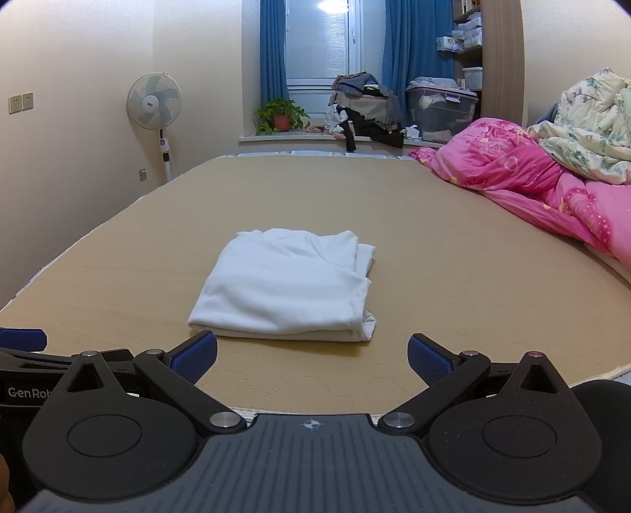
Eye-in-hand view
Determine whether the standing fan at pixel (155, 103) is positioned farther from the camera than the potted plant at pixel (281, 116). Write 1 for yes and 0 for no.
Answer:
0
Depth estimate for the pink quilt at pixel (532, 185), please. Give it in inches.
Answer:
~34.4 inches.
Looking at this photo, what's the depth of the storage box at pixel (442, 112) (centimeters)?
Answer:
~195.3 centimeters.
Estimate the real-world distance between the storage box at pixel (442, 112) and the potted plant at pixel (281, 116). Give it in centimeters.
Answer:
~134.7 centimeters.
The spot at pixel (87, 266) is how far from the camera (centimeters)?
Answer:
~53.8 centimeters.
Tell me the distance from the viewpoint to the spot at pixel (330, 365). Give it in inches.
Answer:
~13.8 inches.
